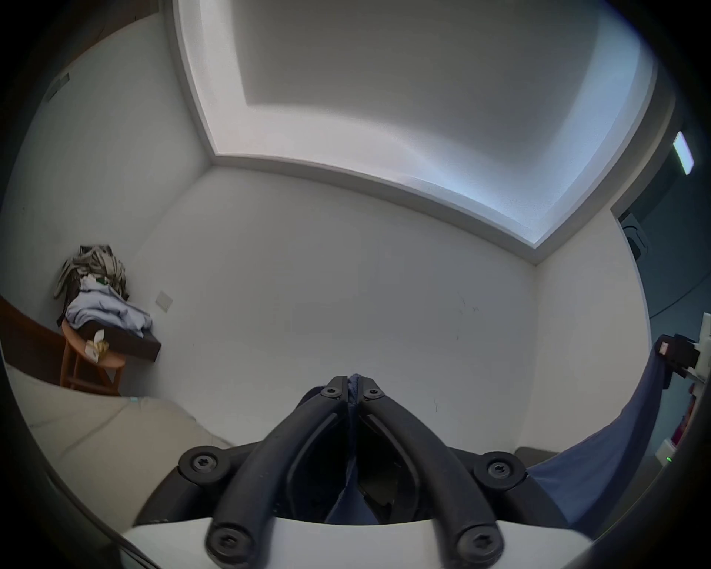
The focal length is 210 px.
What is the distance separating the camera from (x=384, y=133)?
1.245m

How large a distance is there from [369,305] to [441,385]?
584 mm

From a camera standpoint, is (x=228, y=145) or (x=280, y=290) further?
(x=228, y=145)

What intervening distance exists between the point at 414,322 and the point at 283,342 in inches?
27.94

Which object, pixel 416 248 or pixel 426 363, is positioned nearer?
pixel 426 363

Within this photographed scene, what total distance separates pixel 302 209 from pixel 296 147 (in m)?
0.688

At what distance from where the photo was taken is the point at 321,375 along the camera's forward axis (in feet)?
3.186

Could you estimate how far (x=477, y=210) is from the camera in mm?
1394

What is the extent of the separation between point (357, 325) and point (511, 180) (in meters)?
1.490

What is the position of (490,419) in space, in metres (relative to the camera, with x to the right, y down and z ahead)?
(0.764, 0.758, 0.875)

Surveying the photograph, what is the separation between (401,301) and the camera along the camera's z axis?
1151mm

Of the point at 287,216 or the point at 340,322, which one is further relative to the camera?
the point at 287,216

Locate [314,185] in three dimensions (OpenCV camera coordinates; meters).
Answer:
(-0.322, -0.792, 1.518)

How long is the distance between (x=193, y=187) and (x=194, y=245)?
2.751 feet

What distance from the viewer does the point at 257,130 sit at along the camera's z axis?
1.440 m

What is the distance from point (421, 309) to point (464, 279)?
38.3 centimetres

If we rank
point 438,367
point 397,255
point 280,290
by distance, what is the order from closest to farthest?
point 438,367 < point 280,290 < point 397,255

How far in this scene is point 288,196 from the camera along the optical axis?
145.7cm

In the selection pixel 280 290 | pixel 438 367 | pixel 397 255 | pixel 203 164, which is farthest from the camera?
pixel 203 164

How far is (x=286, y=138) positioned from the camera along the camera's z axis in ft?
4.834

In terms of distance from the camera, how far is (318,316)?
1096 millimetres

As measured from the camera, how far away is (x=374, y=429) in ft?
0.237

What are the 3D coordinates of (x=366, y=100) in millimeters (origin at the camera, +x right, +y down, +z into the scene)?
(73, -1247, 1055)
